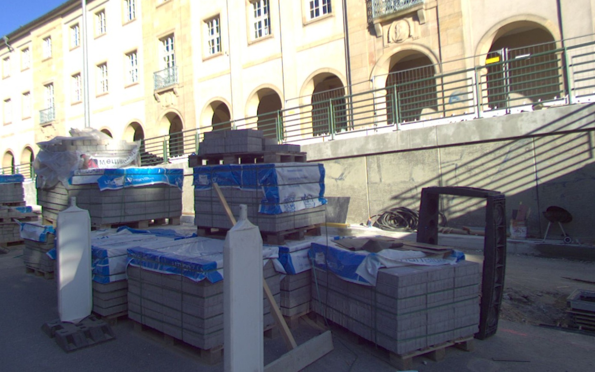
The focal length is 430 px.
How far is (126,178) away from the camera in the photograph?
16.9 feet

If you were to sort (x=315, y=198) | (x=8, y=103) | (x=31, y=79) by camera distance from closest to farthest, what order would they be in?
(x=315, y=198) < (x=31, y=79) < (x=8, y=103)

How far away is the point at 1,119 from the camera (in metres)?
36.2

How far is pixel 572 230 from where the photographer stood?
9.04 m

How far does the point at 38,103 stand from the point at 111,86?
31.6ft

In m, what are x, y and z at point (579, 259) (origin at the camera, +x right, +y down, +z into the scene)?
(5.22, 1.31, 8.36)

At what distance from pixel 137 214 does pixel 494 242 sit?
736cm

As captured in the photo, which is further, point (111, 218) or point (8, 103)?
point (8, 103)

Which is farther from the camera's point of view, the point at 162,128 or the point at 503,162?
the point at 162,128

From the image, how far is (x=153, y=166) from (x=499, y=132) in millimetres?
7653

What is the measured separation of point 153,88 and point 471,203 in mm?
20341

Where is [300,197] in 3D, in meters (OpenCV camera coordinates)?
(0.03, 0.11, 4.36)

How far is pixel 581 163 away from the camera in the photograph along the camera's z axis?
8923mm

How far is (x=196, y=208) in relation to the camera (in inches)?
186

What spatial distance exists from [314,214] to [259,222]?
8.83 meters

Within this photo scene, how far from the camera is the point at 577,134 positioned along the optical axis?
896cm

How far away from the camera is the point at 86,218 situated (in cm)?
511

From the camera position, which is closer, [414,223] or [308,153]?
[308,153]

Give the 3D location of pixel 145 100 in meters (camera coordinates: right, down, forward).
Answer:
(-9.25, -5.09, 25.39)

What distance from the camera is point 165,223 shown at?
5.73m

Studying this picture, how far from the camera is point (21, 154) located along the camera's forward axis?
34.4 meters

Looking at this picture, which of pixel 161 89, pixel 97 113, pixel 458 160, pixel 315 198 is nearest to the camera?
pixel 315 198

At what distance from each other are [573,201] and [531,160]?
3.62ft
